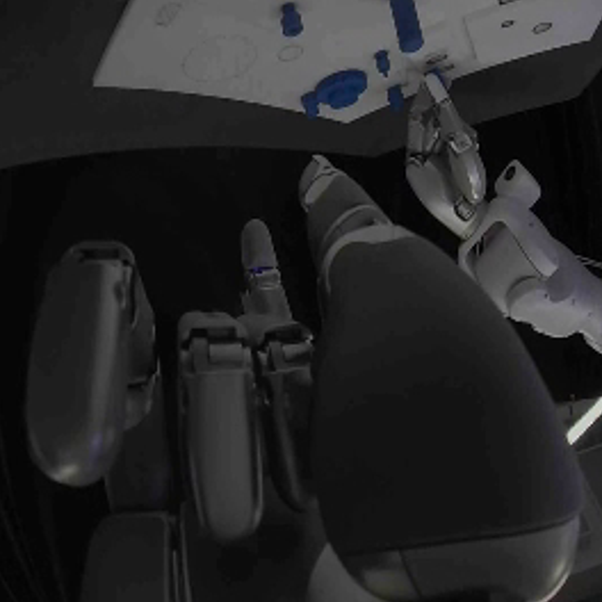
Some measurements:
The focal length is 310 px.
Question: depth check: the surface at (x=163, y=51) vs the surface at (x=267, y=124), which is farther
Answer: surface at (x=267, y=124)

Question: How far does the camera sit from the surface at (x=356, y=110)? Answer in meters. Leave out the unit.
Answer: 0.433

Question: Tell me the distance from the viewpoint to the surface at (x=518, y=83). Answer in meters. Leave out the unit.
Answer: 0.385

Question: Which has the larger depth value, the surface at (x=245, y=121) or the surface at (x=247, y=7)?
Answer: surface at (x=245, y=121)

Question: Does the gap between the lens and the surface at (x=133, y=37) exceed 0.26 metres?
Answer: Nope

